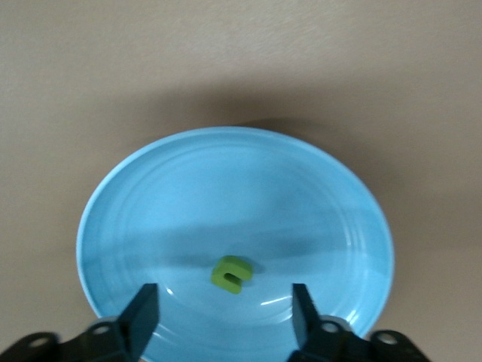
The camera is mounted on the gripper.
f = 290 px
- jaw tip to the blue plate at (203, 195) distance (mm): 60
